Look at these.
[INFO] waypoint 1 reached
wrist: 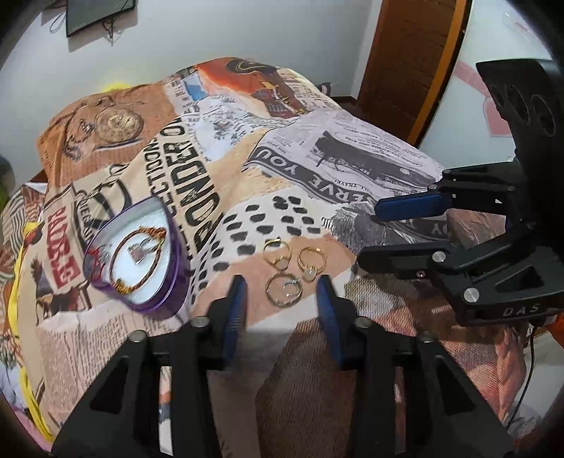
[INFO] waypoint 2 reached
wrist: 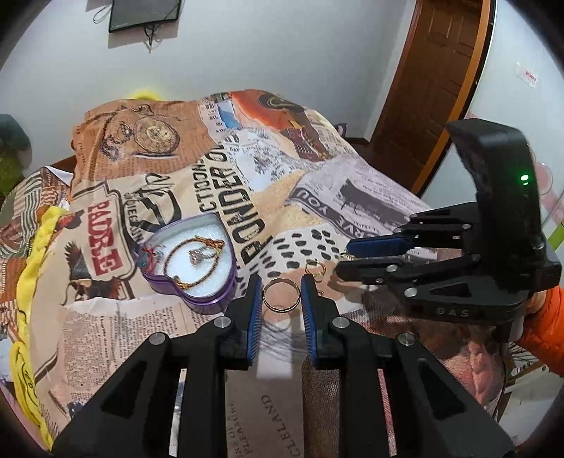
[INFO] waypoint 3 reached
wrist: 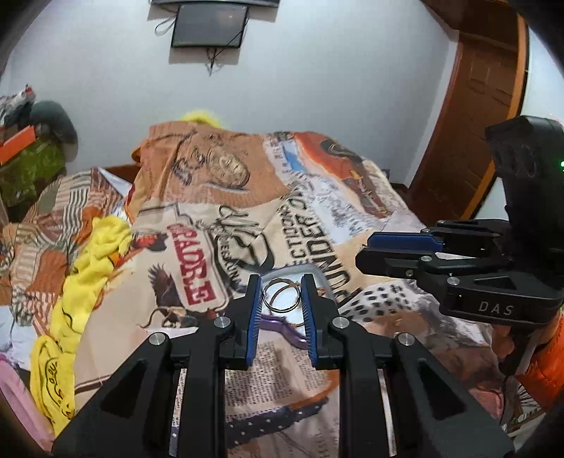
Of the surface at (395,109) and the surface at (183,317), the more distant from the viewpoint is the surface at (395,109).
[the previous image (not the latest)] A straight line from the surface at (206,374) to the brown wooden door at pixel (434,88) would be 211.7 centimetres long.
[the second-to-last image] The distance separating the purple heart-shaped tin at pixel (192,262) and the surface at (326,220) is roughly 15.3 centimetres.
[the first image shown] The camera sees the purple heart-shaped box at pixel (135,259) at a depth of 14.4 centimetres.
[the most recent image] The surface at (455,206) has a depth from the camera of 148.1 centimetres.
